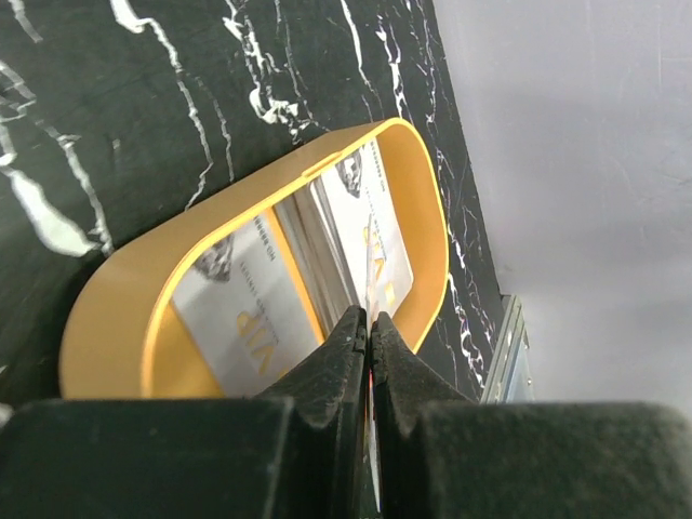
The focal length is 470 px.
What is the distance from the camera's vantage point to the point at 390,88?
304mm

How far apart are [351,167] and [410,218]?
6.2cm

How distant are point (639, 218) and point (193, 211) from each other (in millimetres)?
434

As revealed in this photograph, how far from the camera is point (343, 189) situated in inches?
7.78

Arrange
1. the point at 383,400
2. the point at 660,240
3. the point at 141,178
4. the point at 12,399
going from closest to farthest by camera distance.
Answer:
the point at 383,400
the point at 12,399
the point at 141,178
the point at 660,240

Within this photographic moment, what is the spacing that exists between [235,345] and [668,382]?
569mm

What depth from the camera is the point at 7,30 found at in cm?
12.2

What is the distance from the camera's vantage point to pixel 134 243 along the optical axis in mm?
134

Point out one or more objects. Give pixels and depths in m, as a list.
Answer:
- yellow-orange tray (109, 309): 0.114 m

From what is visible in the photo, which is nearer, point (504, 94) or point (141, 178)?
point (141, 178)

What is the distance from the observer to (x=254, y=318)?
183 millimetres

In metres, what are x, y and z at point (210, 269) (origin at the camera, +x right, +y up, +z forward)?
(-0.047, -0.004, 0.166)

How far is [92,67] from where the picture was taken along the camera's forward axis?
0.460 feet

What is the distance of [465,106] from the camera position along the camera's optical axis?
1.400 ft

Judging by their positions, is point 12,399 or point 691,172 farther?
point 691,172

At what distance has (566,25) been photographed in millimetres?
366

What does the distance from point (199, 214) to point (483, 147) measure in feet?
1.213

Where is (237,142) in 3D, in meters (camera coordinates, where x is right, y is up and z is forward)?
(-0.042, 0.046, 0.187)
